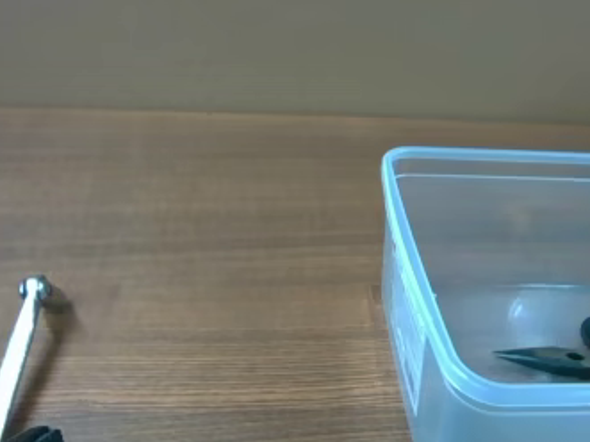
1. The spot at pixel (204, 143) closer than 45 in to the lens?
Yes
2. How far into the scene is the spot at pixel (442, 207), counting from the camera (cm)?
It's 34.5 cm away.
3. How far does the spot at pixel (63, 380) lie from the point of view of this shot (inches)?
It's 12.2 in away.
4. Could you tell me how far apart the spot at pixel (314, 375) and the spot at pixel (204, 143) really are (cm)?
About 29.6 cm, straight-line.
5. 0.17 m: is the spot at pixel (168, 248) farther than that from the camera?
Yes
